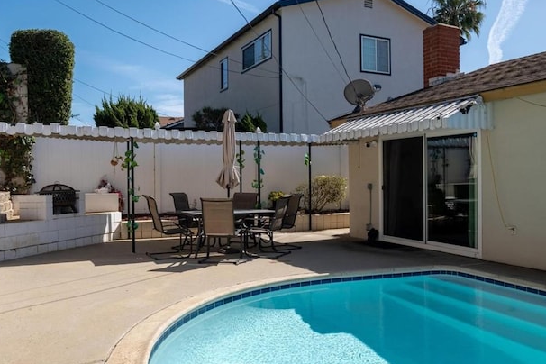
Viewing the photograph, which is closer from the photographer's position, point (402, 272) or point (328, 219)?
point (402, 272)

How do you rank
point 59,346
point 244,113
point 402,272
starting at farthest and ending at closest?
point 244,113, point 402,272, point 59,346

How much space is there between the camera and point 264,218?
449 inches

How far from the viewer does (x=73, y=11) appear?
60.9ft

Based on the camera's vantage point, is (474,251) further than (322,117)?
No

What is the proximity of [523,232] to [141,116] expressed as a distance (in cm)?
1704

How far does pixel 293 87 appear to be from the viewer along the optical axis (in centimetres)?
2050

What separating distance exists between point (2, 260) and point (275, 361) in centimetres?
732

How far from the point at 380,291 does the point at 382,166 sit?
521 centimetres

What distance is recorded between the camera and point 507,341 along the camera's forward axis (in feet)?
19.6

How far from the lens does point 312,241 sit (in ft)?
41.8

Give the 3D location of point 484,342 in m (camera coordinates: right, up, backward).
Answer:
(2.91, -2.21, -5.98)

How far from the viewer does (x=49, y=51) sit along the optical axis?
16.4 metres

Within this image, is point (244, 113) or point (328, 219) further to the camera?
point (244, 113)

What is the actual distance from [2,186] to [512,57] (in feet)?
51.8

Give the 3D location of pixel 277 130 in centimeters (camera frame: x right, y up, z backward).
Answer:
(24, 245, -2067)

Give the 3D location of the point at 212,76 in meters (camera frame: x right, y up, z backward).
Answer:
(-3.95, 6.88, -28.41)

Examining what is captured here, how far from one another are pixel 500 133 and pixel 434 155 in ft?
6.25

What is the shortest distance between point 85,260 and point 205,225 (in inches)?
111

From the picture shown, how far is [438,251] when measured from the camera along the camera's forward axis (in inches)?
428

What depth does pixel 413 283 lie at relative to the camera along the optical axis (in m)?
8.57

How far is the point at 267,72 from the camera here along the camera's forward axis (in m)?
21.4

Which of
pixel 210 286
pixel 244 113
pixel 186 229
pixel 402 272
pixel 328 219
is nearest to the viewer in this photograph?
pixel 210 286
